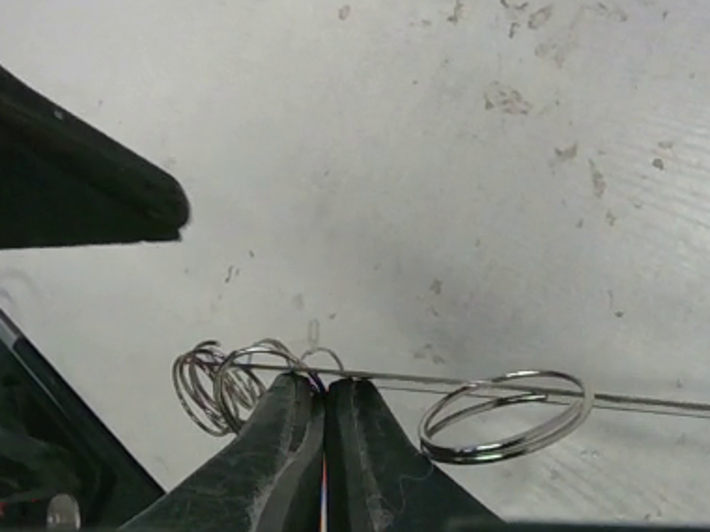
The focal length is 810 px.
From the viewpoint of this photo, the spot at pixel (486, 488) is 11.2in away.
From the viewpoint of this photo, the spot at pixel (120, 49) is 19.0in away.
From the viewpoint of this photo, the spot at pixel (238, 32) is 16.3in away.
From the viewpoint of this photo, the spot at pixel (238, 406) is 14.5in away.
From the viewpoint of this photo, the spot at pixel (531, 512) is 10.7in away.
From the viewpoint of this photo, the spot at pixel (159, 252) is 16.7in away.
